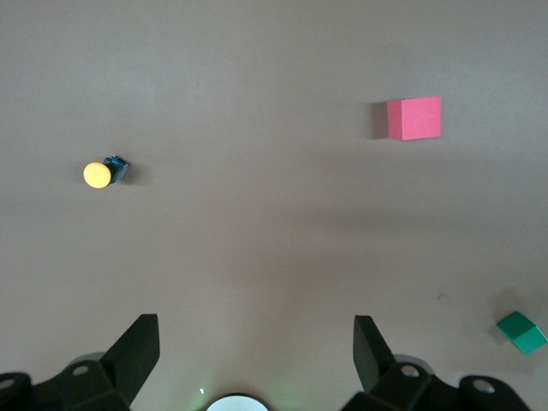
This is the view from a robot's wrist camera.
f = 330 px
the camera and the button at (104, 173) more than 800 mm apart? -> no
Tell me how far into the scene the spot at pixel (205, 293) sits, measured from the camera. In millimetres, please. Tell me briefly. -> I'd say 628 mm.
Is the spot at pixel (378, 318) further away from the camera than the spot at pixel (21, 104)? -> yes
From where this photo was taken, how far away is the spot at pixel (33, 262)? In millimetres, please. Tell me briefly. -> I'd estimate 601 mm.
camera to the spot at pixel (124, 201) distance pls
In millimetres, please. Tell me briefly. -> Estimated at 575 mm.
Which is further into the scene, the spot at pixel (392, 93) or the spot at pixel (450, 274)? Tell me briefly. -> The spot at pixel (450, 274) is the more distant one.
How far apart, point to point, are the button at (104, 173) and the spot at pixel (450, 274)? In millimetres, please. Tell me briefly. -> I get 630 mm.
